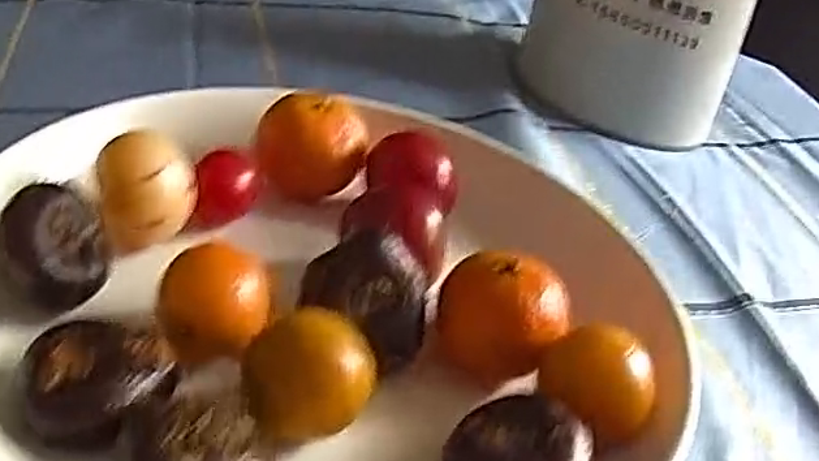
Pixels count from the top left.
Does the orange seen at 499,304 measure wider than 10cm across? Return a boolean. False
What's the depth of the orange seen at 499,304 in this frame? Its depth is about 24.5cm.
